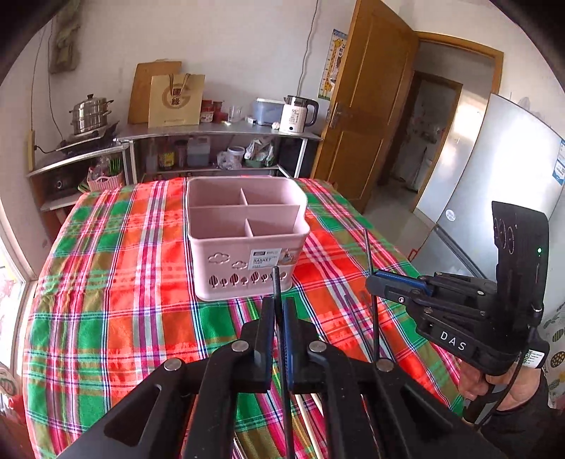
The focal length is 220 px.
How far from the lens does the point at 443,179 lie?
2057mm

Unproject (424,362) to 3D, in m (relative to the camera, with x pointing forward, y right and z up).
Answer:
(0.256, 0.234, -0.186)

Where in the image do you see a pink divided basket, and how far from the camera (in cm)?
(243, 244), 24.1 cm

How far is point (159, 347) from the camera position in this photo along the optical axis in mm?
215

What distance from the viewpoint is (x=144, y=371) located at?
0.610 feet

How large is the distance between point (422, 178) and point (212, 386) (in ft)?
14.166

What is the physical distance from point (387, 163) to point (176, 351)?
3447mm

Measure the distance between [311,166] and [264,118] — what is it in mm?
465

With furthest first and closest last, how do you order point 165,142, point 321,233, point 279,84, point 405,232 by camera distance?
1. point 405,232
2. point 279,84
3. point 165,142
4. point 321,233

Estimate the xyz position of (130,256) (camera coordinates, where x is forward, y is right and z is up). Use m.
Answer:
(0.305, -0.252, -0.016)

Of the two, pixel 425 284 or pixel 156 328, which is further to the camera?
pixel 156 328

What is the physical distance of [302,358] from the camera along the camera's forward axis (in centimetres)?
7.3

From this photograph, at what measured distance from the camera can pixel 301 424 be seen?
182mm

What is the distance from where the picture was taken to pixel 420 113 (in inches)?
97.61

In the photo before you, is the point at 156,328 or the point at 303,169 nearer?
the point at 156,328

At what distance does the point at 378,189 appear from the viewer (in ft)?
9.393

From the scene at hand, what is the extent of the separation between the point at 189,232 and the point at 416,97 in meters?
3.616

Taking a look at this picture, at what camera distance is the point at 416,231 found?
2219 millimetres
